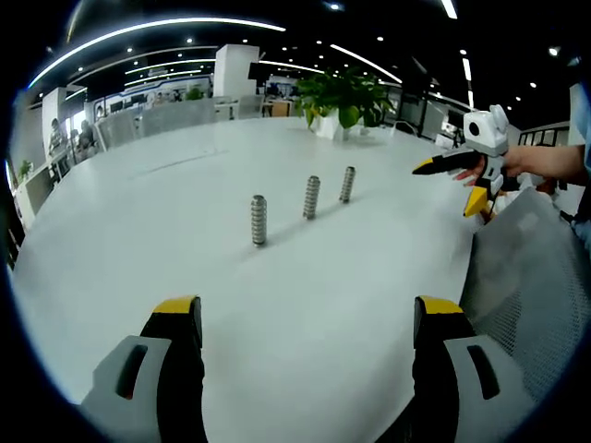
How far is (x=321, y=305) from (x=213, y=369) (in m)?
0.106

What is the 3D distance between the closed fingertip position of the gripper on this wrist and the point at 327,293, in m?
0.057

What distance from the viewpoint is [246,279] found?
172 mm

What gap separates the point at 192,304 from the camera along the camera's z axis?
85mm

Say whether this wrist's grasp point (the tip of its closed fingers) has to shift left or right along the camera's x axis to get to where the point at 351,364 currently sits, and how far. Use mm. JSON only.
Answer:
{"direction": "right", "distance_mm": 32}

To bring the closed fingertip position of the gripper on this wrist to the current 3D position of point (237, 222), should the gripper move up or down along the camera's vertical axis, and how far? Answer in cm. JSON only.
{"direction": "up", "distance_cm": 4.9}

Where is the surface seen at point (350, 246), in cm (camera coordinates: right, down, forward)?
(5.5, 3.7, 22.3)

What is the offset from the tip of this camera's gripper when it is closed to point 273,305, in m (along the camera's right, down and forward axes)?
(-0.029, 0.018, 0.037)

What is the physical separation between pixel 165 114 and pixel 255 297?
42.70 inches

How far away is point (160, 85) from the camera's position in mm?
3583

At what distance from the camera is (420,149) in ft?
2.961

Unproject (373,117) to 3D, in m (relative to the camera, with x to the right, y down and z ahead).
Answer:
(0.270, -0.377, 0.655)

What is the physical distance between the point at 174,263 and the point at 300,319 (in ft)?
0.463

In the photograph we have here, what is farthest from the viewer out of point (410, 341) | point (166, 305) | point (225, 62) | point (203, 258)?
point (225, 62)

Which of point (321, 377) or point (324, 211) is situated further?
point (324, 211)

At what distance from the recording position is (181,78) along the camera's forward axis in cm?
386.8

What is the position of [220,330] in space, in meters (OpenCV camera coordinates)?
(-0.066, 0.092, 0.125)

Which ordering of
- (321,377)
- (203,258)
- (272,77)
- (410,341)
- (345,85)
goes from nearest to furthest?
(321,377) → (410,341) → (203,258) → (345,85) → (272,77)

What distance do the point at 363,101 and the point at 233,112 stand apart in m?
2.907

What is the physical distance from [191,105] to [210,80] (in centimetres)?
514.3

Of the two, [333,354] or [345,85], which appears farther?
[345,85]

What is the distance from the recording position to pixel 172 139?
2.028ft

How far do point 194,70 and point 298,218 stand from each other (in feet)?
21.345

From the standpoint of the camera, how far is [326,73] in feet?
1.998

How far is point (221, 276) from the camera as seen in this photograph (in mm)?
170

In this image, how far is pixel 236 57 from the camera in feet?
12.318

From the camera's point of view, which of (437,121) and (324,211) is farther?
(437,121)
